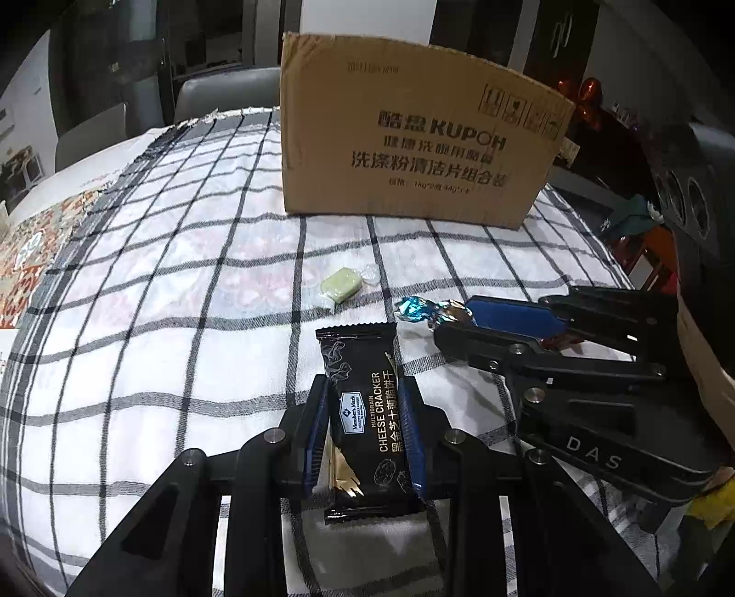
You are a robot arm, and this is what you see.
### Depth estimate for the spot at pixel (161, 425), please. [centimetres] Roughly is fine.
11 cm

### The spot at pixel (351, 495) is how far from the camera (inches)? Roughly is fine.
4 in

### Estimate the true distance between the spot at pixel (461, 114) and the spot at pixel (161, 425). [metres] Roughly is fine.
0.27 m

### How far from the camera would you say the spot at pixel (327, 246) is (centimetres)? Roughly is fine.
21 cm

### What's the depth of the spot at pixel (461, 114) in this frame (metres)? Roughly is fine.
0.16 m

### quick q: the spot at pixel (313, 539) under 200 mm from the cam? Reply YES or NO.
YES

